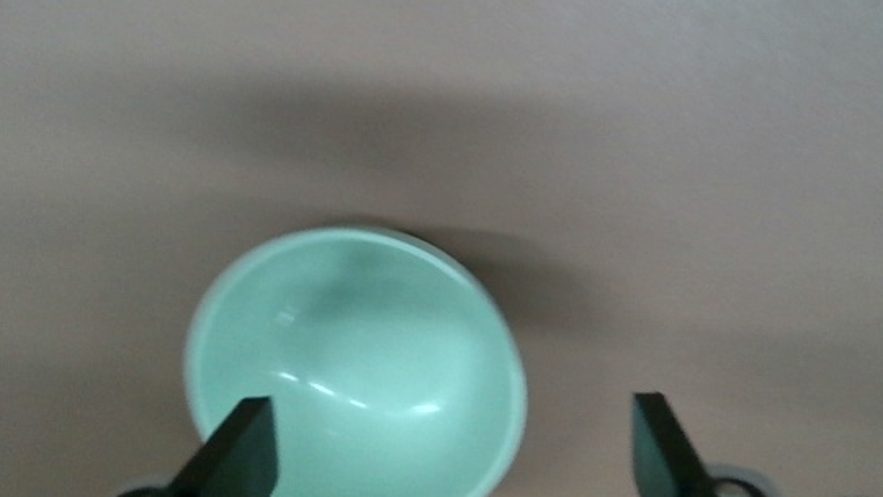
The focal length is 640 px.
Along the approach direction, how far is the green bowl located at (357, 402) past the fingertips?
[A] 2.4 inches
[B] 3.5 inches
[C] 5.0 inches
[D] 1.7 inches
[C] 5.0 inches
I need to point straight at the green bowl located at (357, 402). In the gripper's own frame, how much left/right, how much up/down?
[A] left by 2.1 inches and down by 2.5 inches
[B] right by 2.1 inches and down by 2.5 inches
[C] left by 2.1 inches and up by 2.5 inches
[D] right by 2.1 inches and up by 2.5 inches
[A] left by 2.1 inches and down by 2.5 inches
